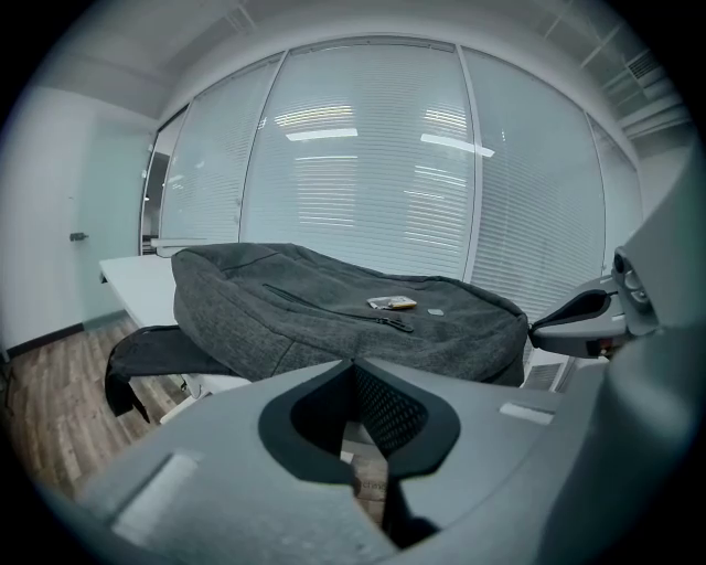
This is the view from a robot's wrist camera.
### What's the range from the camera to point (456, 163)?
55.7 centimeters

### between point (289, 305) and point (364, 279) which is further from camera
point (364, 279)

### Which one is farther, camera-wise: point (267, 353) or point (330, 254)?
point (330, 254)

